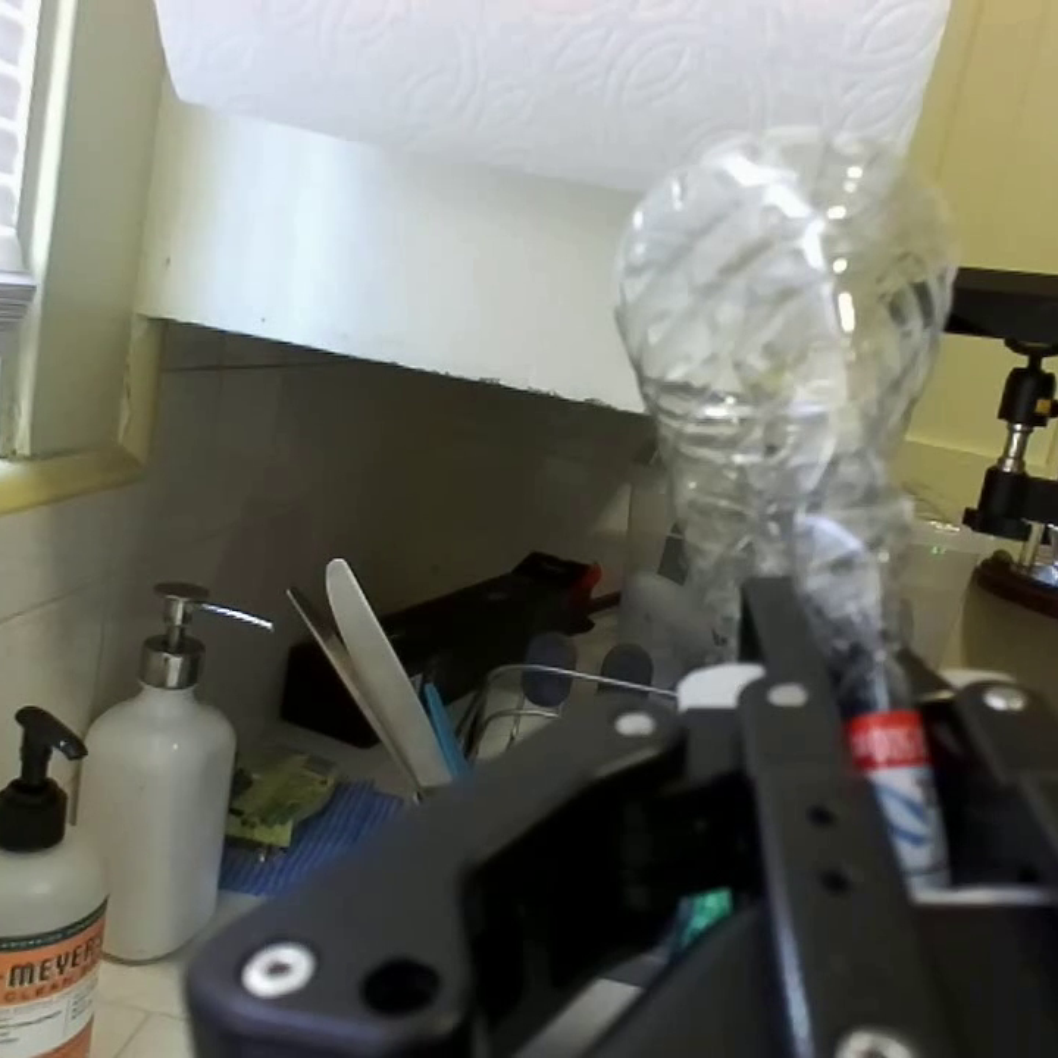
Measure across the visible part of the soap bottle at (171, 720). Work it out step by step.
Actual size ≈ 21.6 cm
Edge pixels: (123, 960), (198, 586)
Apparent size = sqrt((198 - 123)^2 + (960 - 586)^2) = 381 px
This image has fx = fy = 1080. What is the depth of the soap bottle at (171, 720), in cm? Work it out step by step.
Distance from the camera = focal length * actual size / apparent size = 1080 * 21.6 / 381 = 61.2 cm
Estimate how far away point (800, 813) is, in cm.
9.8
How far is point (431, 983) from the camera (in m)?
0.09
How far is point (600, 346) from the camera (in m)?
0.55
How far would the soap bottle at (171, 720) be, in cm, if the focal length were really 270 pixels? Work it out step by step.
Distance from the camera = focal length * actual size / apparent size = 270 * 21.6 / 381 = 15.3 cm
